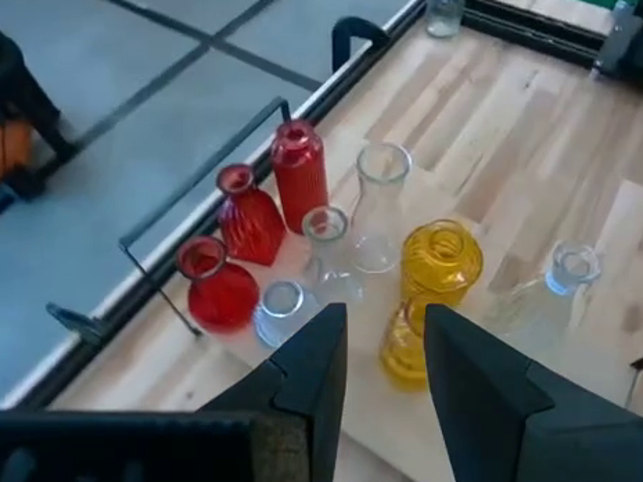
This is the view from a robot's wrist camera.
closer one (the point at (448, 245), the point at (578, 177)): The point at (448, 245).
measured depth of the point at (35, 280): 1.572 metres.
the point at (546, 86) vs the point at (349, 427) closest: The point at (349, 427).
